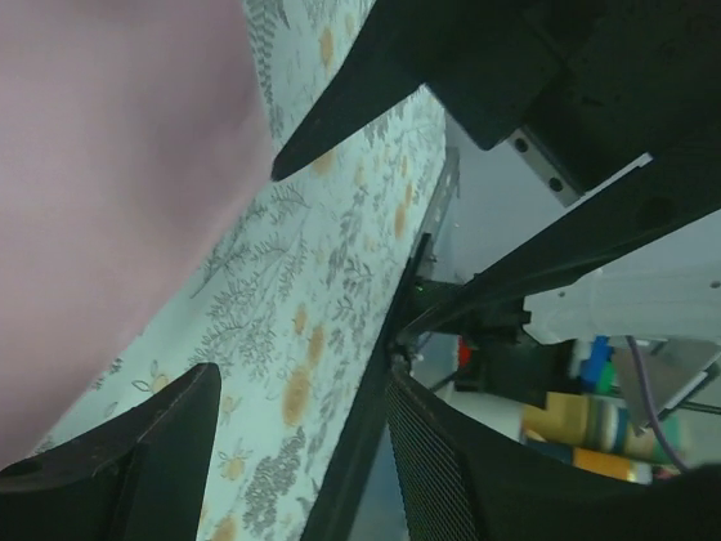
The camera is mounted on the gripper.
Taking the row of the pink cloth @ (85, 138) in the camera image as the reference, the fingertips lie below it.
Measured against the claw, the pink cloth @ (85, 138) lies left.
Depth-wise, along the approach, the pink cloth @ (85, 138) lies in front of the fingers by 6.6 centimetres.
